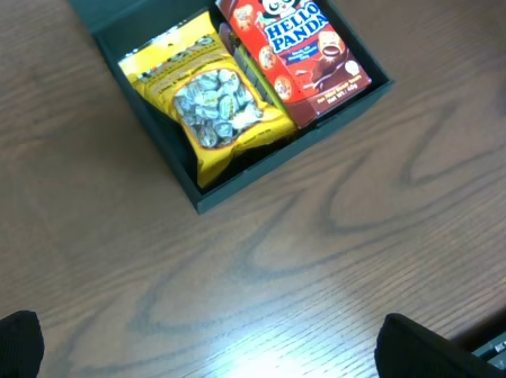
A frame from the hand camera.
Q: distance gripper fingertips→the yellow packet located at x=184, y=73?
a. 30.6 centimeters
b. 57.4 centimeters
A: a.
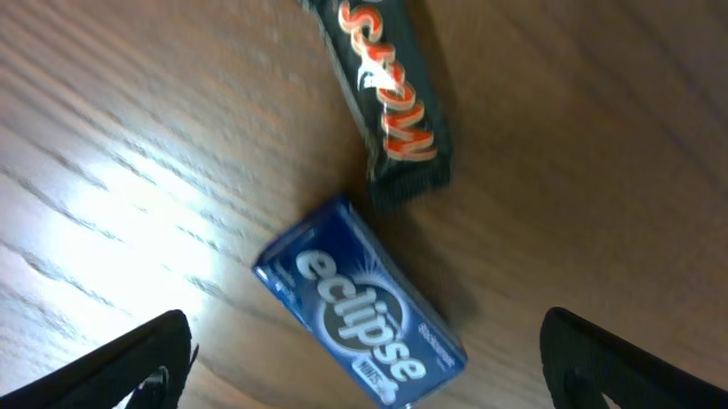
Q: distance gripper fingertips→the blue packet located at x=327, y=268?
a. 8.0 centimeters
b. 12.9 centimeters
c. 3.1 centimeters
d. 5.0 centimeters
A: c.
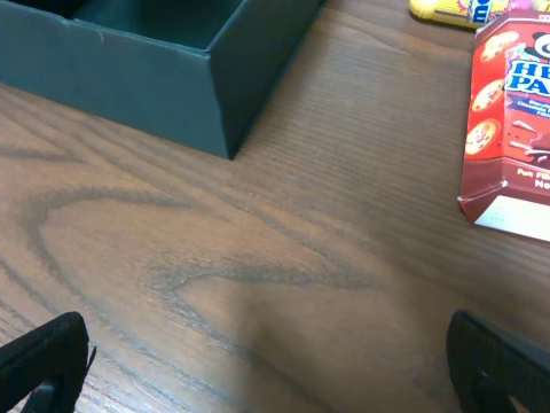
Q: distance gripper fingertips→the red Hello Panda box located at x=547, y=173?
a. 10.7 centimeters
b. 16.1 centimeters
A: b.
